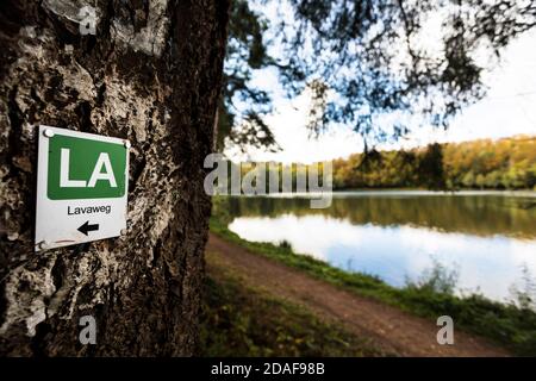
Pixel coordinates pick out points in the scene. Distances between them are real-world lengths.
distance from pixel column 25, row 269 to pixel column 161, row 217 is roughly 14.8cm
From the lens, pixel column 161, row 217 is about 45.0cm away.
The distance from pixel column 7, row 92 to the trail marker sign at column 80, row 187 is 10.6cm.
